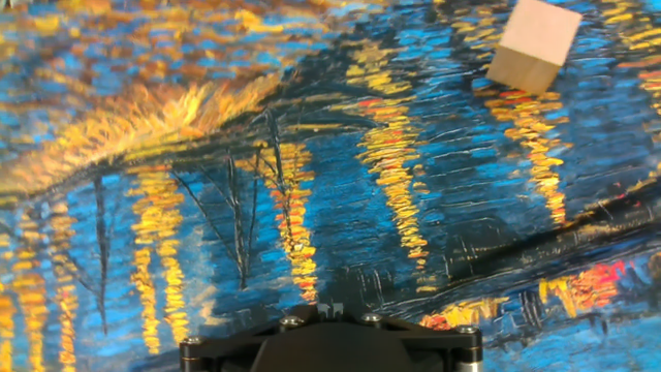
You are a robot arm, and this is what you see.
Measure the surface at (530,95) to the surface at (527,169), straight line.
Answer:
Around 8.1 cm.
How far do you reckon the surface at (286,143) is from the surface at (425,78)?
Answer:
Around 16.3 cm.
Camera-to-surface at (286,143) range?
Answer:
Around 49.8 cm.
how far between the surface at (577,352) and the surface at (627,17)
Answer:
Around 34.9 cm.
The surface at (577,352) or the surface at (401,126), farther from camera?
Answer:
The surface at (401,126).
